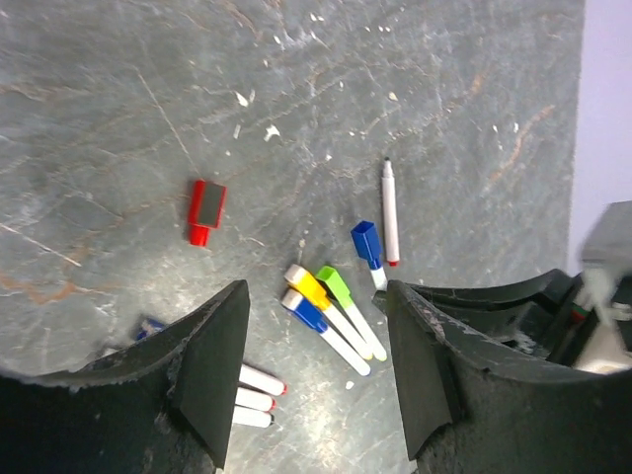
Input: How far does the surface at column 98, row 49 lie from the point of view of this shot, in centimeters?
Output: 16.5
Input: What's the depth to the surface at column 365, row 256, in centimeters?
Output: 26.0
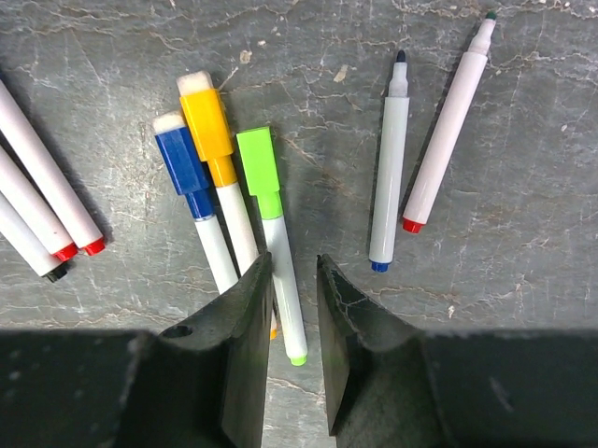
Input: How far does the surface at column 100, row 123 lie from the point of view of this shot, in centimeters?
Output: 13.9
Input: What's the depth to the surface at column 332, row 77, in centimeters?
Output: 13.9
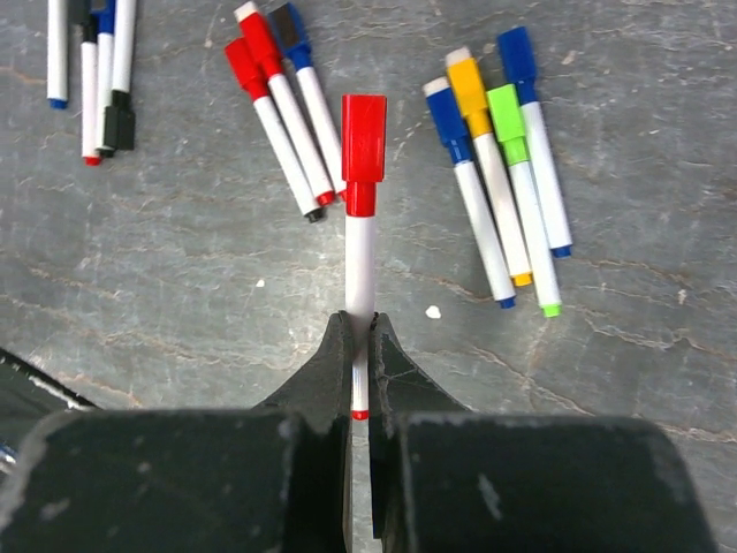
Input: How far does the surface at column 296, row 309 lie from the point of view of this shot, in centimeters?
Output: 24.9
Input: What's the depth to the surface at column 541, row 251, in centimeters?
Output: 20.4
